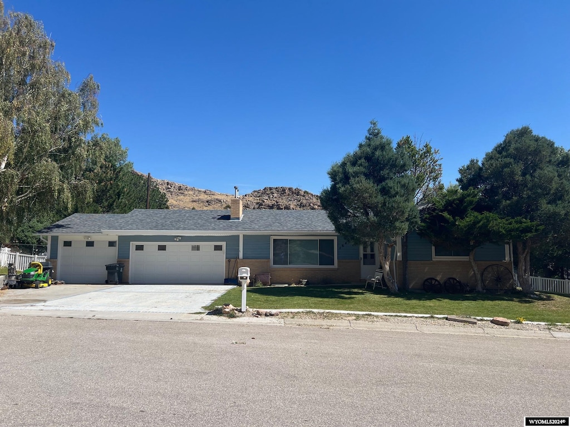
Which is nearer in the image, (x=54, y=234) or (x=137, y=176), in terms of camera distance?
(x=54, y=234)

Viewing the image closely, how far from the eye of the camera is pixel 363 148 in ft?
50.4

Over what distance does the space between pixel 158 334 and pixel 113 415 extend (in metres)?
4.25

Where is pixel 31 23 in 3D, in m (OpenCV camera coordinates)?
(-11.99, -9.02, 18.80)

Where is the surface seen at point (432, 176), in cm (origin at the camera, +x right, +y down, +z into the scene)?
(757, -190, 2044)

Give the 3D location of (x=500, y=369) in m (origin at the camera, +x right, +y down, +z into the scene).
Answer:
(3.33, 2.42, 6.16)

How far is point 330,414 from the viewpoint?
14.0 ft

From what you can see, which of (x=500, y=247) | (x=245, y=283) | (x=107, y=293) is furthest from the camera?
(x=500, y=247)

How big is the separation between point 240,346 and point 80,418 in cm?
363

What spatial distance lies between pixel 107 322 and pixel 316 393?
675 cm

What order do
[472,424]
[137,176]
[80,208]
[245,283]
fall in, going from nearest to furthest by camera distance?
[472,424], [245,283], [80,208], [137,176]

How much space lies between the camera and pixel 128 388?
16.1 ft

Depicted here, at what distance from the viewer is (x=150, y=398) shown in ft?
15.0

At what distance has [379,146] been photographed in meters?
15.1

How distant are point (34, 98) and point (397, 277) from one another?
18.0 m

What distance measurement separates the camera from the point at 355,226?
48.3ft

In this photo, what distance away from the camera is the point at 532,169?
15555 millimetres

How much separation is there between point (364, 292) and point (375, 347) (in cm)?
823

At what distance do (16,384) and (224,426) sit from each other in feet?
9.76

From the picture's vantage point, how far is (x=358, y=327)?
9.64 meters

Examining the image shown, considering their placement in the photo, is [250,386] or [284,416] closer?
[284,416]

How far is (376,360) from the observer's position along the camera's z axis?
258 inches
